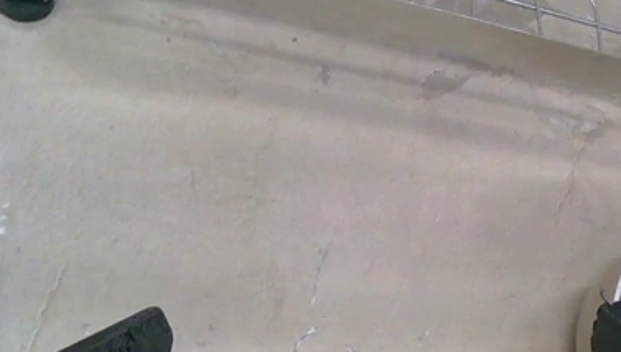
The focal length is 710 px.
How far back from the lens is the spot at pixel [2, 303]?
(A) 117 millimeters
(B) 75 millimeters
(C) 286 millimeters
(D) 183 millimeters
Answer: C
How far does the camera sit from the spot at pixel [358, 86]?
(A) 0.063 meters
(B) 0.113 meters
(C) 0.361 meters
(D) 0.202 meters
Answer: C
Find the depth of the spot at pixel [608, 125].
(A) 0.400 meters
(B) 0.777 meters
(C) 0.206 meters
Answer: A
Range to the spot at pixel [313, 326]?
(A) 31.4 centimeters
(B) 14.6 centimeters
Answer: A
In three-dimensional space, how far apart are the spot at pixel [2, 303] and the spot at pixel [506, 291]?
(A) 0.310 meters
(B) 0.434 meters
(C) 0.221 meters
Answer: C
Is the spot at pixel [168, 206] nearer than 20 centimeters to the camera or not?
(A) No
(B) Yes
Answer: A
